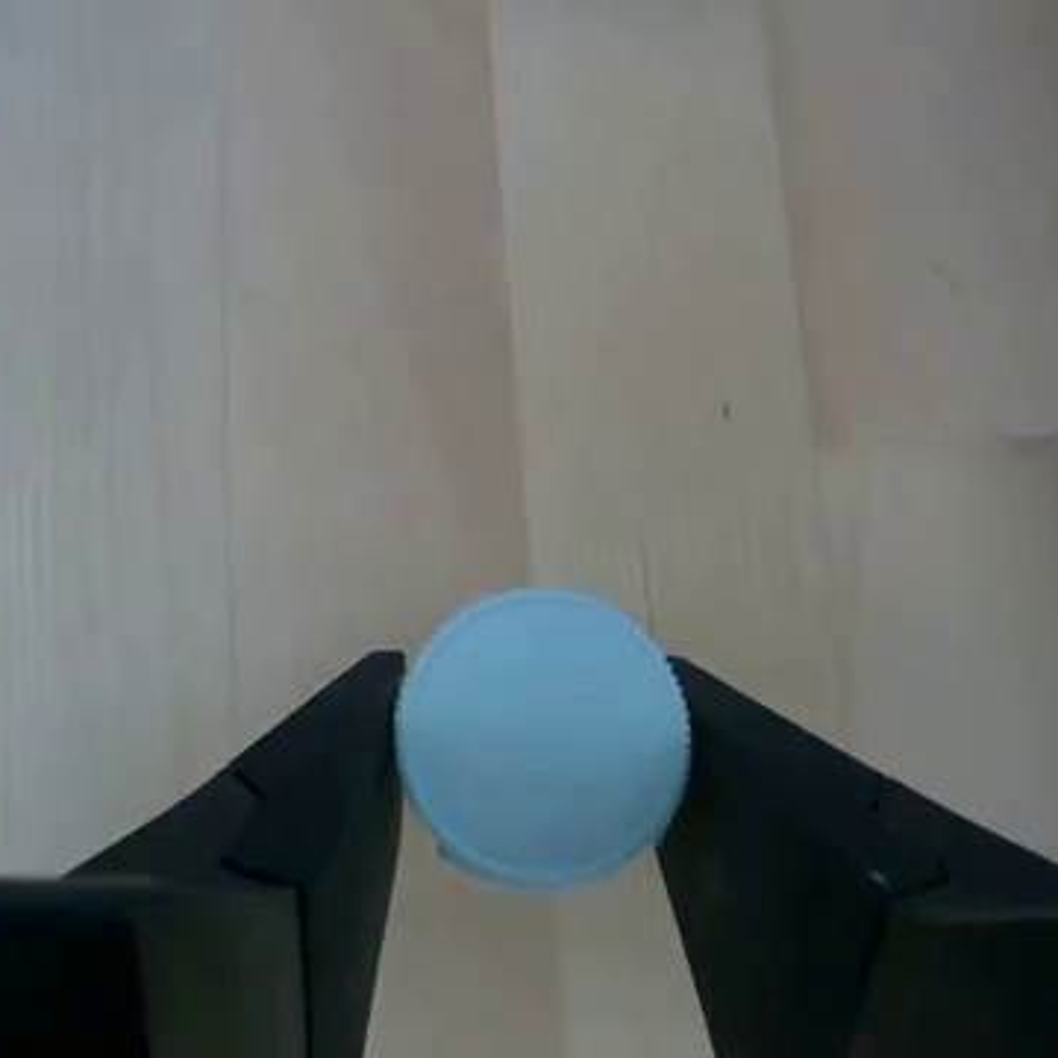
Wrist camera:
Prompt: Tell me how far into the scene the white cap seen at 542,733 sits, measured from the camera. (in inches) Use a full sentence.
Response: Seen from the camera, the white cap seen at 542,733 lies at a depth of 3.5 inches.

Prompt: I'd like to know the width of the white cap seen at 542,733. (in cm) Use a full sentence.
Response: The span of the white cap seen at 542,733 from edge to edge is 2.7 centimetres.

